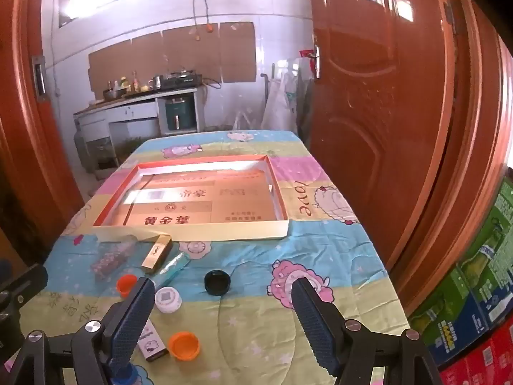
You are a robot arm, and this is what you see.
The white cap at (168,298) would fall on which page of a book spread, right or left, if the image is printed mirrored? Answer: right
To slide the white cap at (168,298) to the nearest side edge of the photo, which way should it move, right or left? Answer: left
